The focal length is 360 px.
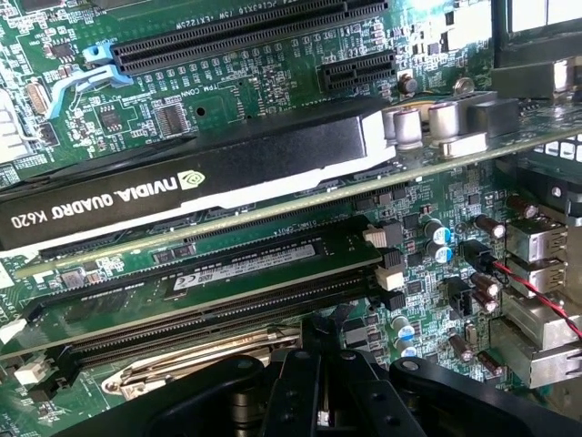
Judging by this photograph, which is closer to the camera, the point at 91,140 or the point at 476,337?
the point at 91,140

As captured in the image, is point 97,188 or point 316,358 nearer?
point 97,188

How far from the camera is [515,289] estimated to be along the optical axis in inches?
6.62

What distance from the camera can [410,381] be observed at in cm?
9.5

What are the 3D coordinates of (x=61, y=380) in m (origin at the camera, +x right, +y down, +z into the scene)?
(-0.094, 0.065, 0.145)

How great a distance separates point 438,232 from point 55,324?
0.151 m

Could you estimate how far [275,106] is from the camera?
0.130 meters

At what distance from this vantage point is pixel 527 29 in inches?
4.72

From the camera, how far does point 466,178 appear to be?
15.0 cm

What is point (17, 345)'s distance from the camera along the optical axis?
12.1 cm

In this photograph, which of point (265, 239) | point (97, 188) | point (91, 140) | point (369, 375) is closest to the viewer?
point (97, 188)

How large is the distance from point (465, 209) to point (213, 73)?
0.117 metres

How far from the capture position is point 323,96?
13.1 cm

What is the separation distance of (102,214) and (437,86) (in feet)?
0.407

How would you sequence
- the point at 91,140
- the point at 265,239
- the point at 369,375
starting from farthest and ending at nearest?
the point at 265,239, the point at 91,140, the point at 369,375

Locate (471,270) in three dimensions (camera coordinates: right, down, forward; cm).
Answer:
(8.5, 2.3, 16.7)

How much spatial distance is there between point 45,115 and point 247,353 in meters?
0.124

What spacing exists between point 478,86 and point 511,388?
164 mm

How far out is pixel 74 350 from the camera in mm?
154

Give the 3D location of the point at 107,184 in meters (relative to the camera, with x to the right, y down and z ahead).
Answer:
(-0.033, -0.007, 0.065)

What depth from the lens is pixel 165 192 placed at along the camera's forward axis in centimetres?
6.7

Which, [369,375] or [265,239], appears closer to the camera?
[369,375]

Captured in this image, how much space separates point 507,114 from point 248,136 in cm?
5.5
